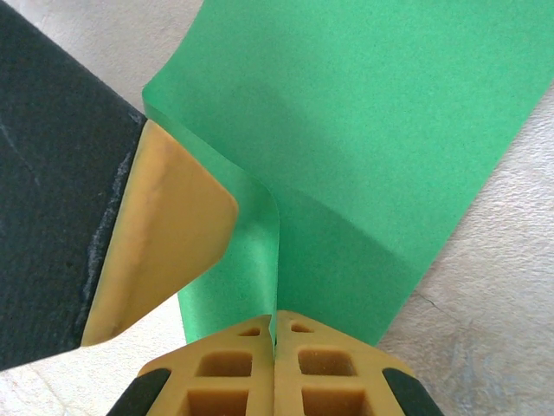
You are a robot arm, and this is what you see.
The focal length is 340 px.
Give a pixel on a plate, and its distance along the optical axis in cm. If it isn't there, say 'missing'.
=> missing
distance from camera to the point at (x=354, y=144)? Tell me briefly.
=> Close to 9.0 cm.
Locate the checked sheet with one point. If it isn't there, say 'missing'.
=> missing
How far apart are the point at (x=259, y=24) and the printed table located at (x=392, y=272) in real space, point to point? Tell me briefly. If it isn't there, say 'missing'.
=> missing
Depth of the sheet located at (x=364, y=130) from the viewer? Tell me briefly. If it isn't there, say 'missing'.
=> Depth: 8.9 cm.
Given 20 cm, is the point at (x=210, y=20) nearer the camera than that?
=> yes
